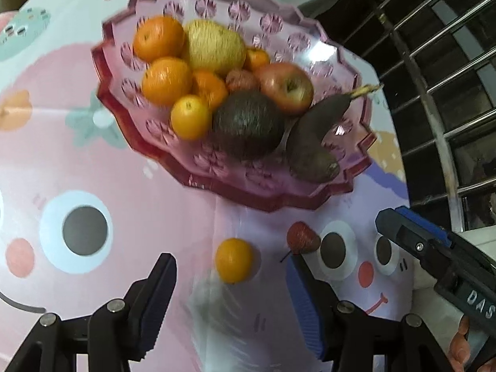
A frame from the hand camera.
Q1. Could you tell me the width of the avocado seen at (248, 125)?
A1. 2.0 in

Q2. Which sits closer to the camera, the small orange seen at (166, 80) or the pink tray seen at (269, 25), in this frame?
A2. the small orange

